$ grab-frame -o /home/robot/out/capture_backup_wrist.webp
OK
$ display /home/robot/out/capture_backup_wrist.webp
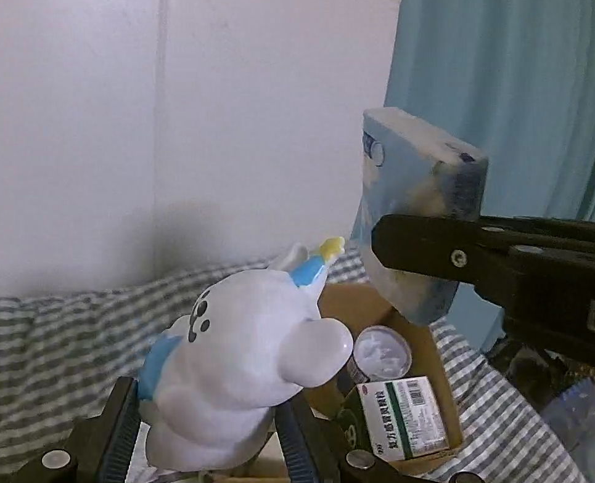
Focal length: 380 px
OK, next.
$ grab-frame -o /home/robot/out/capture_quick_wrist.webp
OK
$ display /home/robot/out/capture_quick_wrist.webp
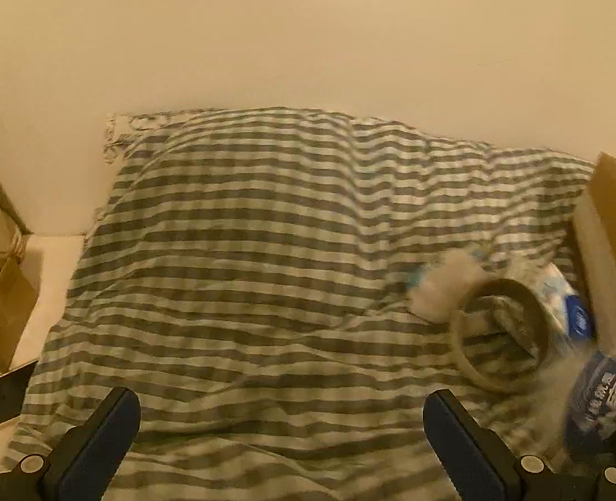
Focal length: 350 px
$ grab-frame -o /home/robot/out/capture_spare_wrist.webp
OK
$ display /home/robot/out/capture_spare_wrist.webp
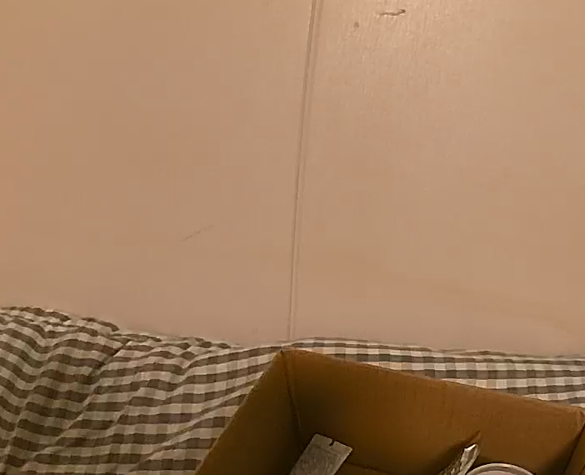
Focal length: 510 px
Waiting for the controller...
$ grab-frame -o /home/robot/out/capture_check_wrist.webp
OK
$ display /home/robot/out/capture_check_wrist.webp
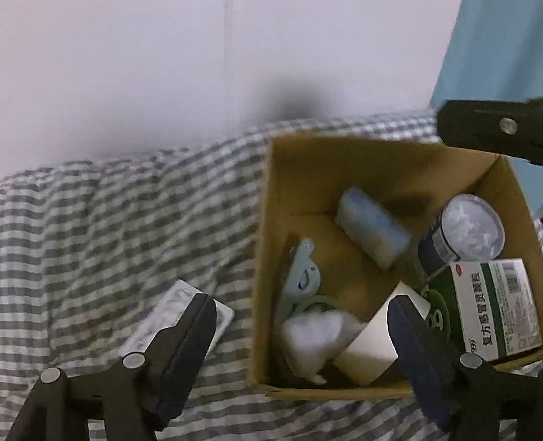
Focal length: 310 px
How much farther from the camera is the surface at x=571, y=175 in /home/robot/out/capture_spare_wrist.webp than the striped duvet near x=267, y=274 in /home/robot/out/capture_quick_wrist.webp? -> 16.4 cm
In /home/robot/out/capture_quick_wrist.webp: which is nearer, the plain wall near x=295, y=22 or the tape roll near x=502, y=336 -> the tape roll
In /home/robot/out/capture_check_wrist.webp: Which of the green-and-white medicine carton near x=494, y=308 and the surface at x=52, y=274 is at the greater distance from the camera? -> the surface at x=52, y=274
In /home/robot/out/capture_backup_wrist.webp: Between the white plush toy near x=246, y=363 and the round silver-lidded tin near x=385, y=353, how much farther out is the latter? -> ~25.9 cm
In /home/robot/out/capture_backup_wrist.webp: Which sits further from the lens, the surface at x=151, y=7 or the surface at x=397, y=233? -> the surface at x=151, y=7
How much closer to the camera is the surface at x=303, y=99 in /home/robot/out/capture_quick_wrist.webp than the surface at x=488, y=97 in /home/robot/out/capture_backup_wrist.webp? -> 31.9 cm
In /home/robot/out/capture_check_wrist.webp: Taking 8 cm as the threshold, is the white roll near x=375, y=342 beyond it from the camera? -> yes
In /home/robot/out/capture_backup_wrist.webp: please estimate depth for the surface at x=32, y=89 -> ~29.4 cm
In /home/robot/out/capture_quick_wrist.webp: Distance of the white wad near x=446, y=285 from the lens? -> ~24.9 cm
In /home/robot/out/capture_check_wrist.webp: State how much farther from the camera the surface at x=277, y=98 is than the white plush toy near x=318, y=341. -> ~18.2 cm
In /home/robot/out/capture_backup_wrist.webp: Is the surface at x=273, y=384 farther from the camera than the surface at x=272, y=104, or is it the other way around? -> the surface at x=272, y=104
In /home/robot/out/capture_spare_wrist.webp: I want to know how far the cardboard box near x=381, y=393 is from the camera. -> ~33.4 cm
